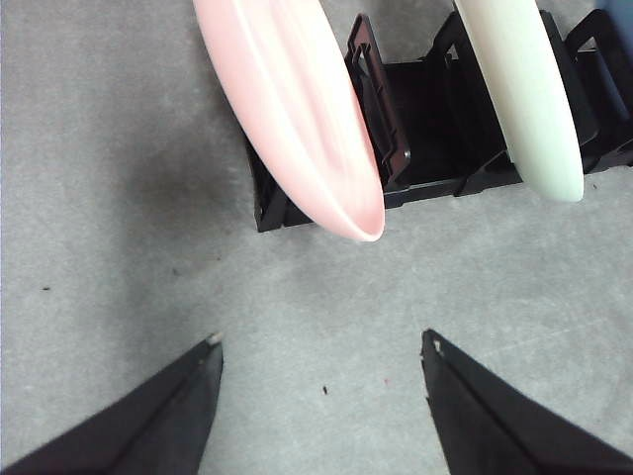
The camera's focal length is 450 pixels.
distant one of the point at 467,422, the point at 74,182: point at 74,182
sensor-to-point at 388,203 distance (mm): 337
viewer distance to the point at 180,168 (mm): 314
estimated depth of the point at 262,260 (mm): 310
